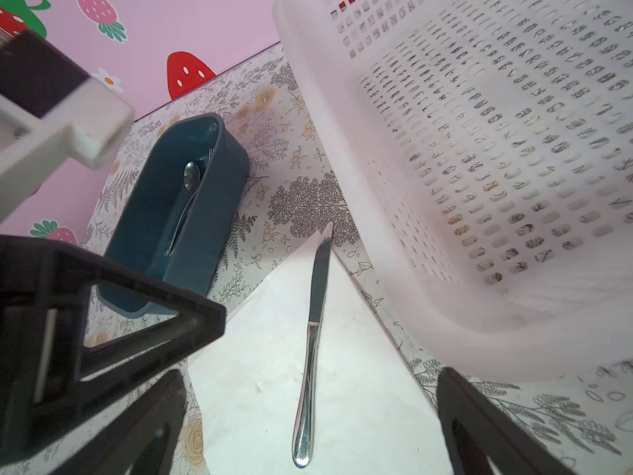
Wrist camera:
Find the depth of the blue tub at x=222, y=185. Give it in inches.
about 12.4in
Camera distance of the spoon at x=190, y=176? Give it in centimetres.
about 41.3cm
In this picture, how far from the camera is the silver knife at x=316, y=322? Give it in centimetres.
about 24.0cm
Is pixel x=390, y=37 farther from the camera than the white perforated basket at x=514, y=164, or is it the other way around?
pixel x=390, y=37
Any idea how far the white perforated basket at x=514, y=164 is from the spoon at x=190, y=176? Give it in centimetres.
about 40.4cm
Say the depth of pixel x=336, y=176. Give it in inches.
about 5.9in
